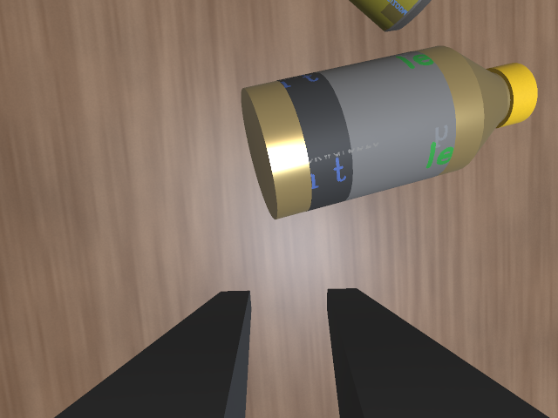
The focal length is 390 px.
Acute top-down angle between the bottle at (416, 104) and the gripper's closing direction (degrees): 12°
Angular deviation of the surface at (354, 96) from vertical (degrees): 63°
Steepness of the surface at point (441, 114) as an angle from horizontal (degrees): 3°
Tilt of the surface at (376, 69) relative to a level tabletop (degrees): 52°
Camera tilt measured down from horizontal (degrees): 78°
